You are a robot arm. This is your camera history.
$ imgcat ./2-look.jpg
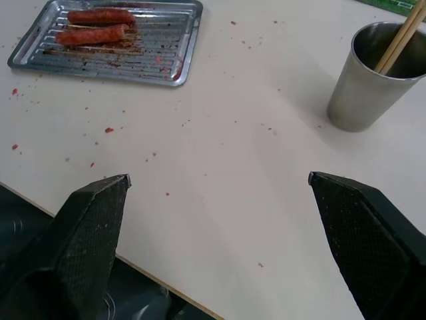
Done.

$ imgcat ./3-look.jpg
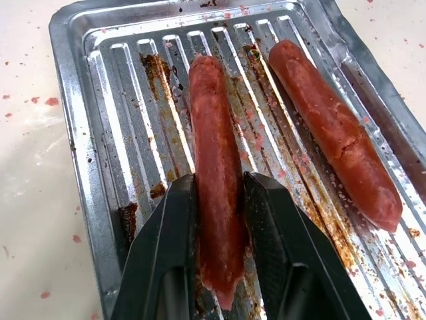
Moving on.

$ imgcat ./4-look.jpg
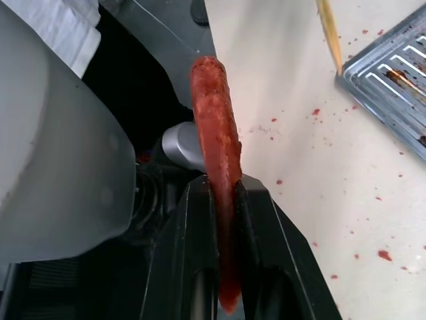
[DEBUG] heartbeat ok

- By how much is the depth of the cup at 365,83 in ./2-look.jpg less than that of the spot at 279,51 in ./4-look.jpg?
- 8.2 centimeters
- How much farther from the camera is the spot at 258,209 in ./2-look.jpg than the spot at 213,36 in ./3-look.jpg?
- 10.1 centimeters
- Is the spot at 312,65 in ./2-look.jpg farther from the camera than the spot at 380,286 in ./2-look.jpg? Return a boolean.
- true
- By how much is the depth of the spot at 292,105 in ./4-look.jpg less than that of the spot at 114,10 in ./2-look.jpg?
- 7.5 centimeters
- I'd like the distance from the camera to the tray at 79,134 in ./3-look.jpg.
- about 10.5 centimeters
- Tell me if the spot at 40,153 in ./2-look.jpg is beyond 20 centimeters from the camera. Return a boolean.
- true
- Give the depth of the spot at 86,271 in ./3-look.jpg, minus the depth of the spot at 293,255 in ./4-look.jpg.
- 3.4 centimeters
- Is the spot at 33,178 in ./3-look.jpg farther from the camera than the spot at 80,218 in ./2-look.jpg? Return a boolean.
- true
